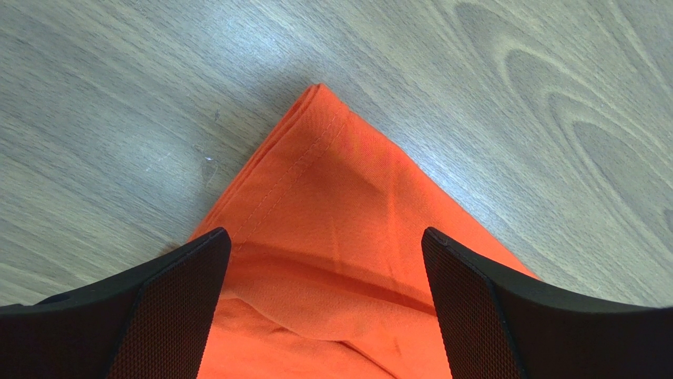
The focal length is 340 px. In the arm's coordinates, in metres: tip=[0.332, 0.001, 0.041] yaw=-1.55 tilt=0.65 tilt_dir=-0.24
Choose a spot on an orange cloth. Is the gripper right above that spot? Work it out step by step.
Orange cloth: at (326, 209)
Spot straight below the gripper: (318, 220)
Offset right in the image ≈ 0.004 m
Offset up in the image ≈ 0.005 m
Image right, in the arm's axes = (cos(yaw), sin(yaw)) = (cos(-1.55), sin(-1.55)) = (0.021, -1.000)
Image up, in the arm's axes = (-sin(yaw), cos(yaw)) = (1.000, 0.021)
Move = offset right · image right + offset up · image up = 0.004 · (0.021, -1.000) + 0.005 · (1.000, 0.021) = (0.005, -0.004) m
Target = tip + move = (0.332, 0.001) + (0.005, -0.004) = (0.337, -0.003) m
Length of the move = √(0.005² + (-0.004)²) = 0.006 m
Lined up (within 0.02 m)? 0.006 < 0.02, so yes
